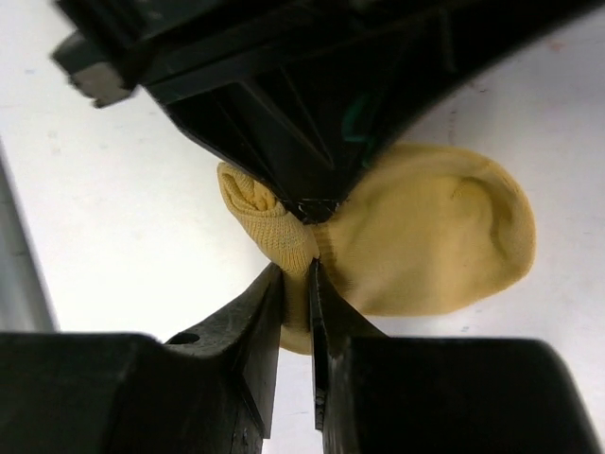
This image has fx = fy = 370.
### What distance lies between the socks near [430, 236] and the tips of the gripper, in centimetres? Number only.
5.4

